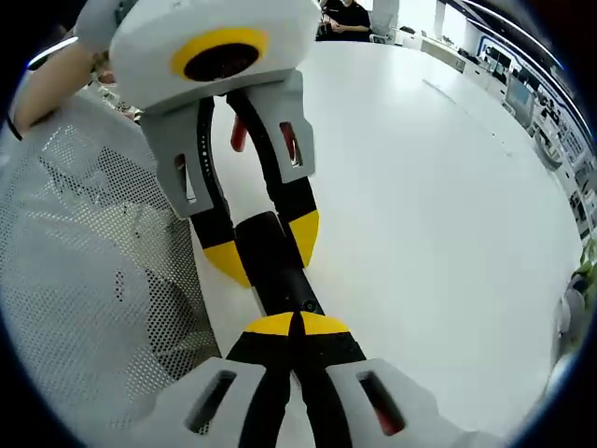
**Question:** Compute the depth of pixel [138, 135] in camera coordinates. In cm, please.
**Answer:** 15.8 cm or so.

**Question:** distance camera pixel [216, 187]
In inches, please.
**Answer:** Maybe 3.9 in.

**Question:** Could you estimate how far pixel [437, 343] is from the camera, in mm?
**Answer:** The camera is 112 mm from pixel [437, 343].

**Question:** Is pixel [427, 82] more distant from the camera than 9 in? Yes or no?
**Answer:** yes

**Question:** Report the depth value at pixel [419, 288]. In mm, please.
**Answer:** 137 mm, roughly.

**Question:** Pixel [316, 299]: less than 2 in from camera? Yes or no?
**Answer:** no

